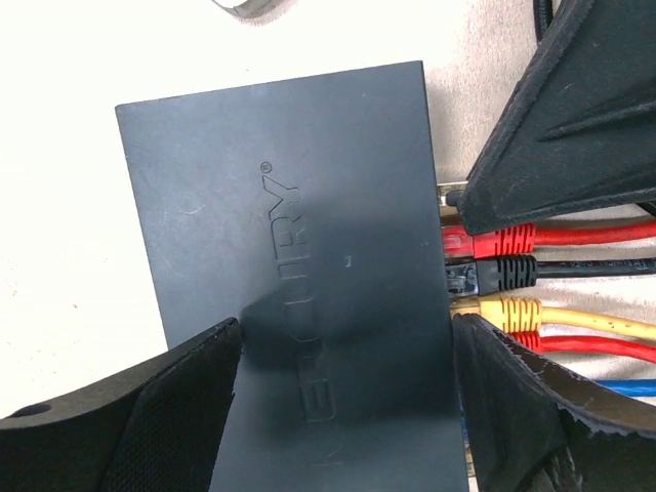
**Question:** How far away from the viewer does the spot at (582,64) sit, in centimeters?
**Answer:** About 10.5 centimeters from the camera.

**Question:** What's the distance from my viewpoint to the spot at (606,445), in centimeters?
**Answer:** It's about 5.7 centimeters away.

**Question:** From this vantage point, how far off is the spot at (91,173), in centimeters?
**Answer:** Approximately 17.9 centimeters.

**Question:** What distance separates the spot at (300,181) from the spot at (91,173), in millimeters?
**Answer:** ~95 millimeters

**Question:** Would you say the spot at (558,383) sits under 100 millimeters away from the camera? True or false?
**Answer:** True.

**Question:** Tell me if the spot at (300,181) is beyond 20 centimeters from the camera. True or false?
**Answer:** False.

